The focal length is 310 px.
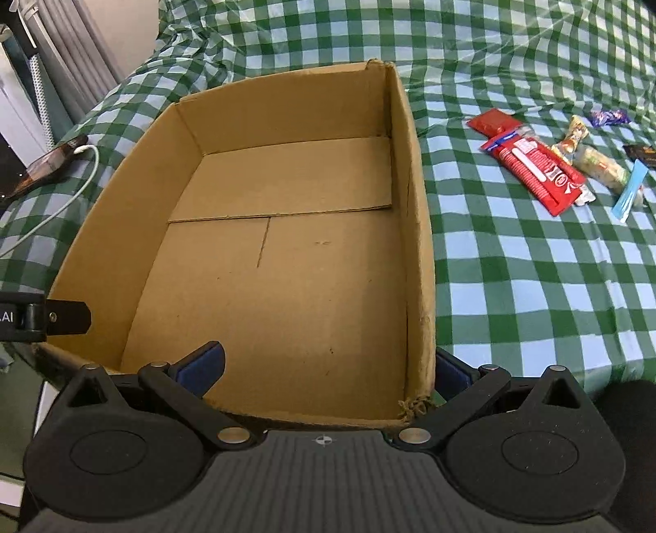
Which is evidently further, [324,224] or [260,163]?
[260,163]

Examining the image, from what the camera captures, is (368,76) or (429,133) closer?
(368,76)

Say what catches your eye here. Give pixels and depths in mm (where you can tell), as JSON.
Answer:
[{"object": "purple candy", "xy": [608, 118]}, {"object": "green-check cloth", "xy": [512, 262], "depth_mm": 258}, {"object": "red wrapped bar", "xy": [533, 172], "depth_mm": 302}, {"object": "dark packet", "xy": [644, 153]}, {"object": "light blue stick", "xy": [629, 190]}, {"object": "small red packet", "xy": [494, 122], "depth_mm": 367}]

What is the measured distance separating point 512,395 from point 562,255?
0.880ft

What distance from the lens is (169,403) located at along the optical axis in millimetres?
65

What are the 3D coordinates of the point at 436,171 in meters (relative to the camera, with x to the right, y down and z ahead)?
(0.137, -0.126, 0.348)

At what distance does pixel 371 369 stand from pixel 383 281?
0.074m

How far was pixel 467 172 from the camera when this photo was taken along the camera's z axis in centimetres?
33.6

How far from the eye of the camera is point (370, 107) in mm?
325

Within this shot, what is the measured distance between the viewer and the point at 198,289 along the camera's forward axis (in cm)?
28.2

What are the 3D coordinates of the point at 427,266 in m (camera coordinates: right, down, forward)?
(0.047, -0.003, 0.135)

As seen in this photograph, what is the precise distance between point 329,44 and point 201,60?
10.25 inches

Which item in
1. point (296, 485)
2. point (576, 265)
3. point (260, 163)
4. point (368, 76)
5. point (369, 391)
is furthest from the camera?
point (260, 163)

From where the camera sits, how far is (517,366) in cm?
20.8

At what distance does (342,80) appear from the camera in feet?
0.982

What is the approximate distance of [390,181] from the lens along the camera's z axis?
311mm

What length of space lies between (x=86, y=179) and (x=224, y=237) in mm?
203

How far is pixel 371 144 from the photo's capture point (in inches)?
13.90
